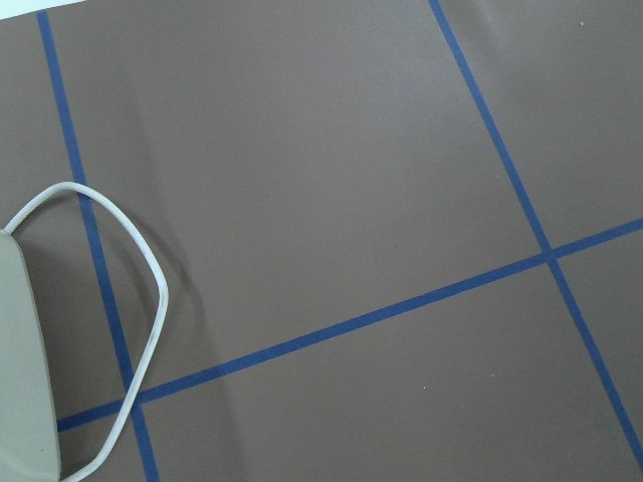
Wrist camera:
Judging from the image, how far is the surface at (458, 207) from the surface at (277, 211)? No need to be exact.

0.18 m

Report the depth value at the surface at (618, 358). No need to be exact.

0.43 m

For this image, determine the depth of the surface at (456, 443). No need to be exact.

0.40 m

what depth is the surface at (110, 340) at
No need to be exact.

0.40 m

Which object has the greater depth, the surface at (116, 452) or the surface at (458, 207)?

the surface at (458, 207)

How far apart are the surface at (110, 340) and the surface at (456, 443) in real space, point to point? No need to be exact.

0.31 m

